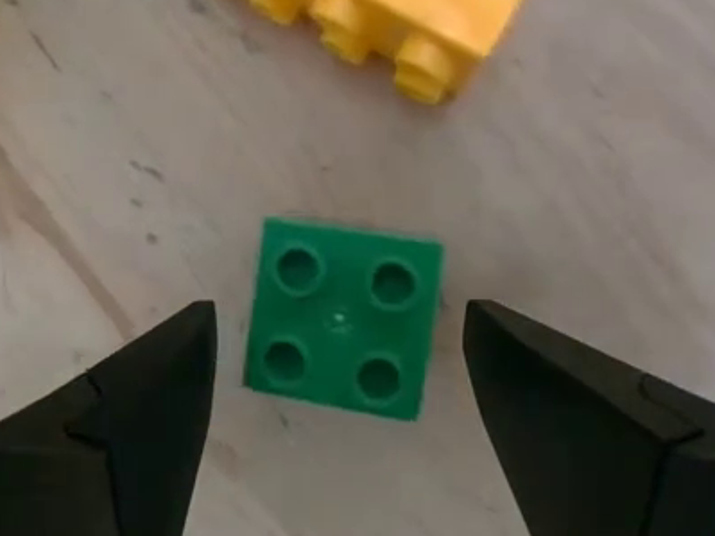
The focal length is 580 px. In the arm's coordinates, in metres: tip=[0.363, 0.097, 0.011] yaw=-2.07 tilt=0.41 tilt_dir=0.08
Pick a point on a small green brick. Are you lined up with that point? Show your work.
Small green brick: pixel (346, 300)
Going straight down, the gripper lands at: (340, 322)
Gap right in the picture ≈ 0.003 m
Gap up in the picture ≈ 0.005 m
Picture right, in the arm's axes = (cos(yaw), sin(yaw)) = (cos(-2.07), sin(-2.07)) = (-0.479, -0.878)
Picture up, in the arm's axes = (-sin(yaw), cos(yaw)) = (0.878, -0.479)
Move = gap right * picture right + gap up * picture up = 0.003 * (-0.479, -0.878) + 0.005 * (0.878, -0.479) = (0.003, -0.005) m
New position = tip + move = (0.363, 0.097) + (0.003, -0.005) = (0.366, 0.092) m
Distance to move = sqrt(0.003^2 + (-0.005)^2) = 0.006 m
Lined up (within 0.02 m)? 0.006 < 0.02, so yes
